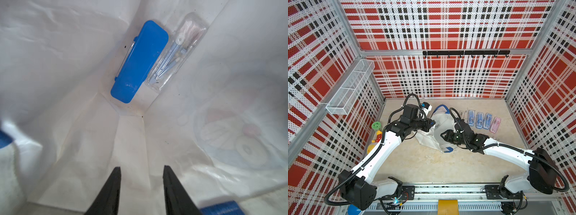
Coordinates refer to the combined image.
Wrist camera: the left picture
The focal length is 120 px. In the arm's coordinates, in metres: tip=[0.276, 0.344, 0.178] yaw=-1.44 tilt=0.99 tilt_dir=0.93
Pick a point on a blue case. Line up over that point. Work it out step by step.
Blue case: at (140, 59)
Going straight down, the gripper lands at: (211, 150)
Gap right in the picture: about -0.094 m
Gap up in the picture: about 0.164 m
Picture right, in the arm's axes = (cos(yaw), sin(yaw)) = (cos(-1.44), sin(-1.44)) = (0.130, -0.991)
Picture up, in the arm's axes = (-sin(yaw), cos(yaw)) = (0.991, 0.130)
Move = gap right * picture right + gap up * picture up = -0.094 * (0.130, -0.991) + 0.164 * (0.991, 0.130) = (0.150, 0.114) m
New position = tip + move = (0.276, 0.344) + (0.150, 0.114) = (0.426, 0.458) m
Distance to move = sqrt(0.150^2 + 0.114^2) = 0.188 m
Already lined up (within 0.02 m)? 0.188 >= 0.02, so no
